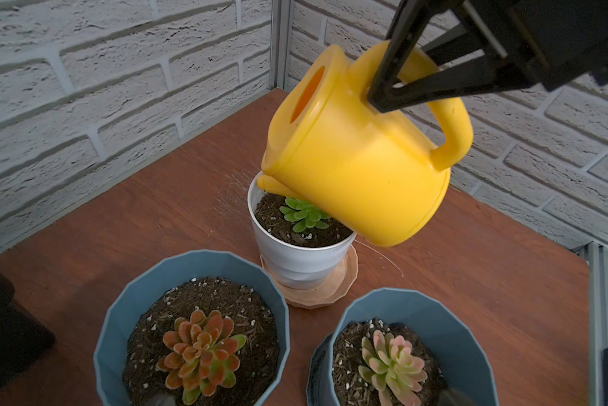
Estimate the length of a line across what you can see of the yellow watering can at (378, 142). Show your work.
True size ~ 13.8 cm
Edge pixels: (288, 95), (449, 180)
Size in the image = sqrt((449 - 288)**2 + (180 - 95)**2) = 182 px
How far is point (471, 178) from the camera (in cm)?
59.0
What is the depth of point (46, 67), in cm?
32.5
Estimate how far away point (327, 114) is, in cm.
17.2
